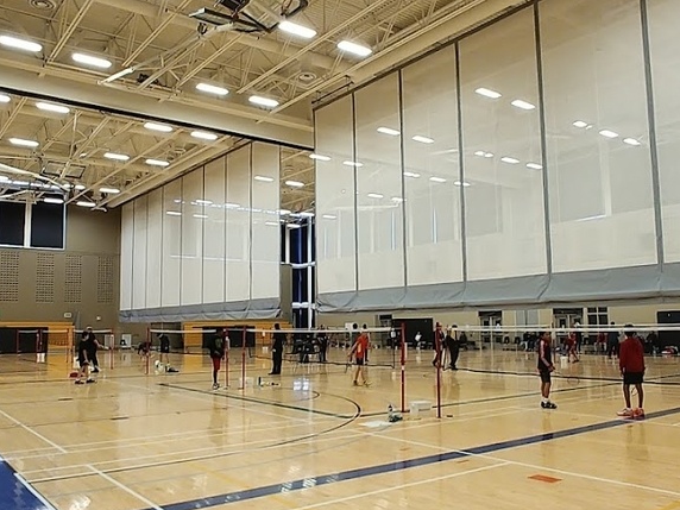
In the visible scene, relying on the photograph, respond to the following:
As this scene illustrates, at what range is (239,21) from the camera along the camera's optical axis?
12871 millimetres

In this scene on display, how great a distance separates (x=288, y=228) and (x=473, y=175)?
2862cm

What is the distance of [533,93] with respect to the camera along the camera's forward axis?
14078 mm

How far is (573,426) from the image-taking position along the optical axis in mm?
10031

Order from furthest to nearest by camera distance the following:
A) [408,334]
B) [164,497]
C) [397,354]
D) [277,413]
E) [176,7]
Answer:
[408,334]
[397,354]
[176,7]
[277,413]
[164,497]

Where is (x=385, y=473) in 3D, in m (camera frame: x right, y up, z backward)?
(0.49, -2.43, -6.85)

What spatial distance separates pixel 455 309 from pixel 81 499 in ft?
36.1

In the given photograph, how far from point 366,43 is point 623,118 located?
7658 millimetres

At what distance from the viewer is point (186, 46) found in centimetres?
1599

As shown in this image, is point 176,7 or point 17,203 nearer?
point 176,7

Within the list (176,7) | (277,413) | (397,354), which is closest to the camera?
(277,413)

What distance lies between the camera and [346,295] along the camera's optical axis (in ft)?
61.8

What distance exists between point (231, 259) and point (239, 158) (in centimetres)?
434

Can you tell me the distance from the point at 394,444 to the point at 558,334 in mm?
22483

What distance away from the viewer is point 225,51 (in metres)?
17.7

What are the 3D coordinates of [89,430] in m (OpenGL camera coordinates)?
(-4.00, -2.80, -9.60)

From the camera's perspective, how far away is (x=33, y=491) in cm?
613

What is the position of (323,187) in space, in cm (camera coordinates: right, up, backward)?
(-58, 219, -2019)

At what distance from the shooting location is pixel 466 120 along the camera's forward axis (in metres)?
15.6

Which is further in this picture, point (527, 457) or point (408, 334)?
point (408, 334)

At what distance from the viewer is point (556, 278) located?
13.3m

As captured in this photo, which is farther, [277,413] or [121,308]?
[121,308]

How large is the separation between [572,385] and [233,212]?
50.9 ft
